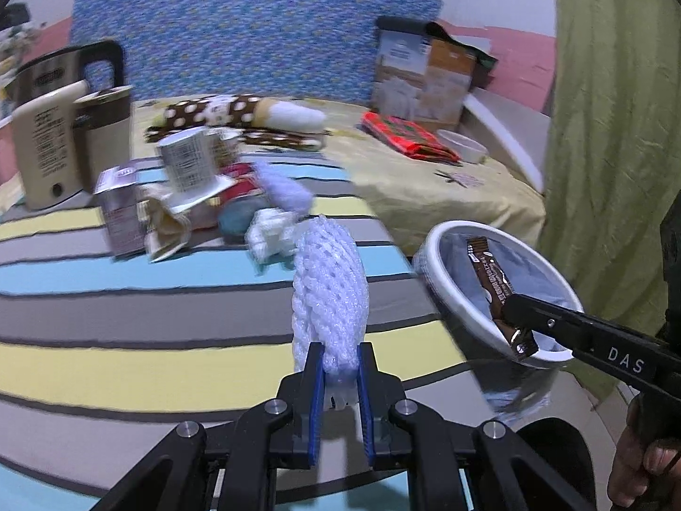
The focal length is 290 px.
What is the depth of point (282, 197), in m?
0.28
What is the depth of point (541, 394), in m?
0.29
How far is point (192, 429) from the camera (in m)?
0.06
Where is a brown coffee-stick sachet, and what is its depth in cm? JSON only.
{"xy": [496, 275], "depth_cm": 17.6}
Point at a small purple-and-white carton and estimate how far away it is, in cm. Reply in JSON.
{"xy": [115, 191], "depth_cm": 16.8}
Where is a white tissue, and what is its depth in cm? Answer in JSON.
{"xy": [269, 236], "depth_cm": 22.6}
